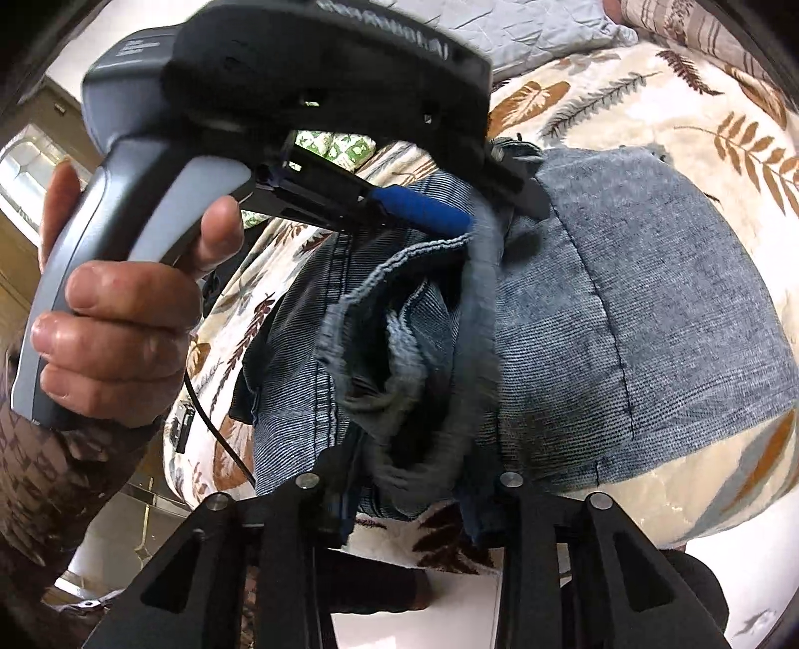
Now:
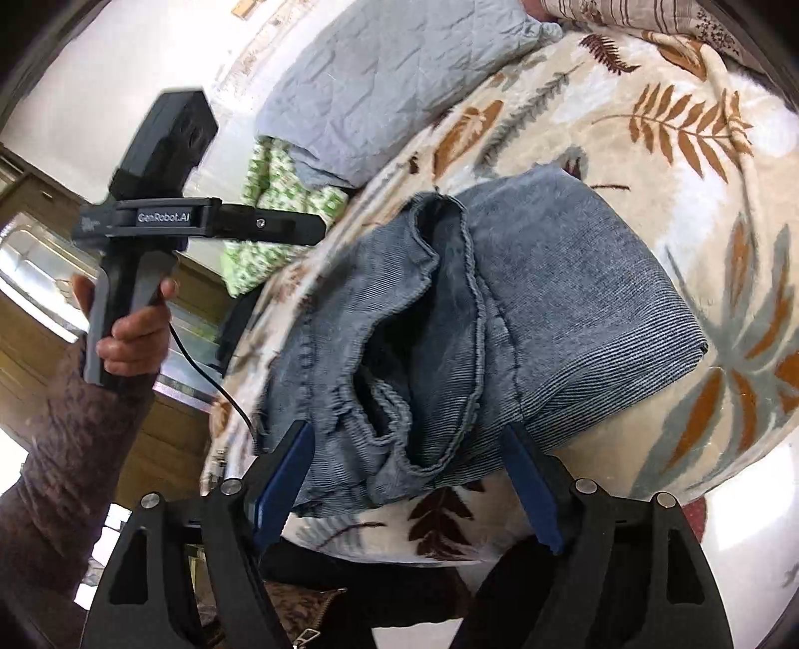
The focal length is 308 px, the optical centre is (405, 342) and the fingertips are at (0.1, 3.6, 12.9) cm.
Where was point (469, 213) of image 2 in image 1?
[552, 174]
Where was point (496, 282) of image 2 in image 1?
[590, 254]
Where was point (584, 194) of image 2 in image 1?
[694, 189]
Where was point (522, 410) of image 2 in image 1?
[634, 427]
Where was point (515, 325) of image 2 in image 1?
[615, 310]
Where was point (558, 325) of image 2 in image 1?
[668, 321]
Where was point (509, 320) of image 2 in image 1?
[608, 301]
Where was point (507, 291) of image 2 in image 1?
[604, 267]
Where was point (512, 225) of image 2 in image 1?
[611, 198]
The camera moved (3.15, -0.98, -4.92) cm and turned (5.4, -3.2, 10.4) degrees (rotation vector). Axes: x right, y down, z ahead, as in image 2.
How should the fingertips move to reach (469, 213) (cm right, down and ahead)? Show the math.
Match in image 1: (552, 174)
Lens distortion: too large to triangulate
Depth ~ 19.5 cm
Right of the camera ~ 4.4 cm
Down from the camera ~ -8.8 cm
Offset = (right, down, depth) - fingertips = (4.4, -8.8, 19.5) - (0.1, 3.6, 12.9) = (4.3, -12.4, 6.6) cm
Would the fingertips close on that exact spot? no
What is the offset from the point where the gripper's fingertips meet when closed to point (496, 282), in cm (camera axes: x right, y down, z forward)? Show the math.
Match in image 1: (590, 254)
Lens distortion: too large to triangulate
Depth ~ 16.0 cm
Right of the camera ~ 4.9 cm
Down from the camera ~ -3.2 cm
Offset = (right, down, depth) - fingertips = (4.9, -3.2, 16.0) - (0.1, 3.6, 12.9) = (4.8, -6.8, 3.1) cm
Would the fingertips close on that exact spot? no
